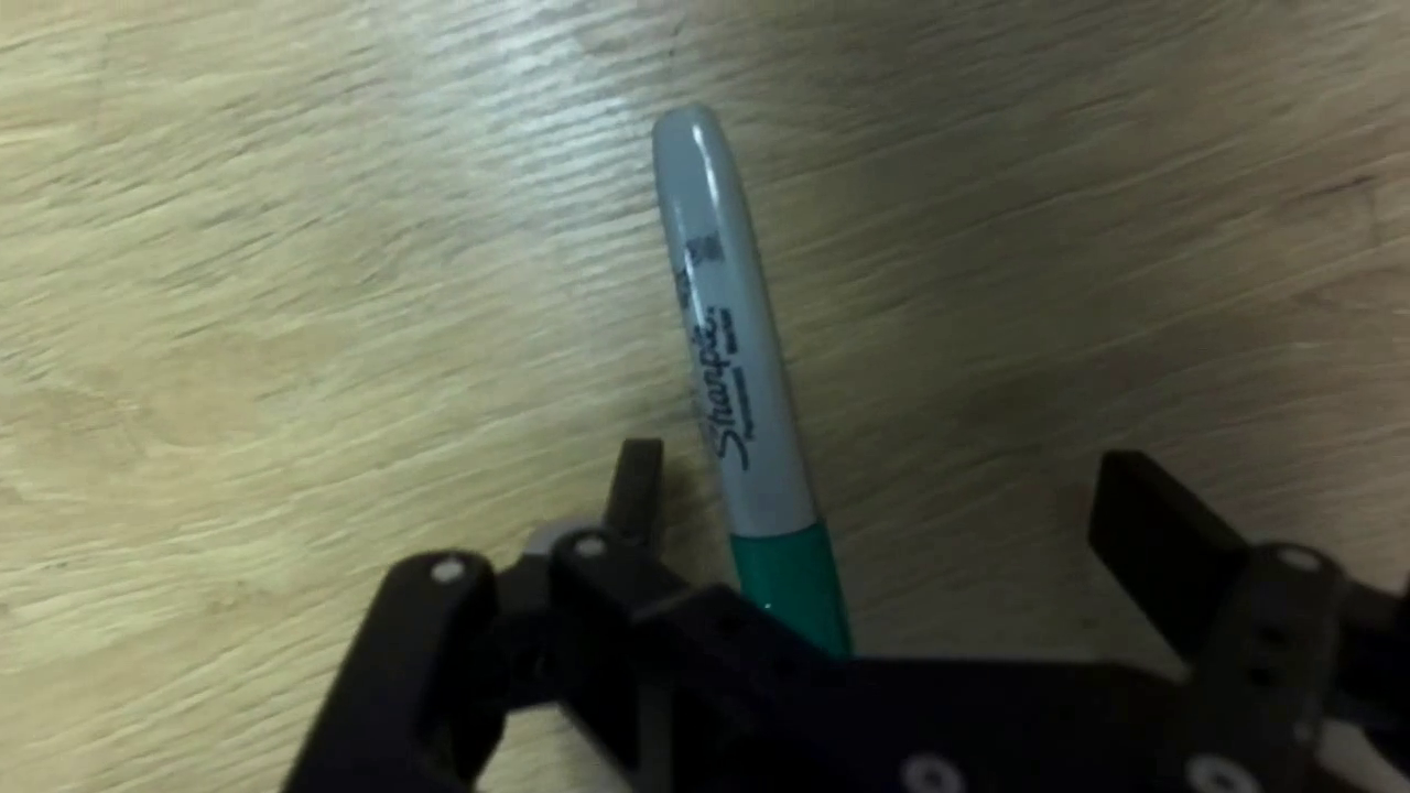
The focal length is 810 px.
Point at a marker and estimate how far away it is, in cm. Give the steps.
Location: (780, 543)
Edge pixels: (697, 397), (786, 375)
Span in the image = √((786 − 697)² + (397 − 375)²) = 92 px
True span ≈ 1.9 cm
Distance = focal length × true span ÷ span in the image = 810 × 1.9 ÷ 92 = 16.7 cm
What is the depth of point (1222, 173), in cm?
17.6
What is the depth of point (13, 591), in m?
0.186
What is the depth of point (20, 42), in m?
0.172
